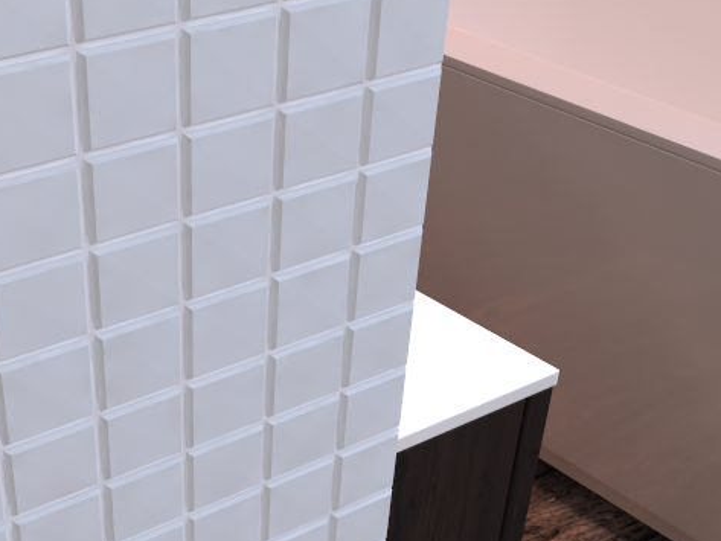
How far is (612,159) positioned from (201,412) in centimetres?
158

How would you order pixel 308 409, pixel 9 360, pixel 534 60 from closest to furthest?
pixel 9 360 → pixel 308 409 → pixel 534 60

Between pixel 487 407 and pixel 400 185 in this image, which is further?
pixel 487 407

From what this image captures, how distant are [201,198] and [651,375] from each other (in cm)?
170

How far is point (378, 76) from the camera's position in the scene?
0.26 metres

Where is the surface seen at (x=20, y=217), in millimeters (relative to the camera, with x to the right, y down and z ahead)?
(-56, -9, 221)

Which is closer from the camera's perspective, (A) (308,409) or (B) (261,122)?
(B) (261,122)

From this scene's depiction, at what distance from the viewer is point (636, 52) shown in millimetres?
2620

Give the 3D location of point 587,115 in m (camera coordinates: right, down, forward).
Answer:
(0.29, -0.20, 1.82)

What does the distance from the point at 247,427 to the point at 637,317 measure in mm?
1622

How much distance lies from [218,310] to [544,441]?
6.26 ft

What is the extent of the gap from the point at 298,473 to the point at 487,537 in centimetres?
60

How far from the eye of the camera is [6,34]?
0.21 m

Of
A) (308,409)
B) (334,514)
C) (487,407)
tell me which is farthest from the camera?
(487,407)

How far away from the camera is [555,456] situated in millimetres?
2192

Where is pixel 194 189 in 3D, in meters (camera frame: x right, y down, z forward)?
(-0.03, -0.01, 0.24)

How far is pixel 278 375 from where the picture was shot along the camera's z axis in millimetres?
283

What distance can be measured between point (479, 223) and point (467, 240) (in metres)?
0.04

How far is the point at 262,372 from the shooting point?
11.0 inches

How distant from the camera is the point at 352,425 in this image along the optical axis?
0.31m

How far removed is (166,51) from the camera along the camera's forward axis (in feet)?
0.74

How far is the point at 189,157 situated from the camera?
0.24 meters
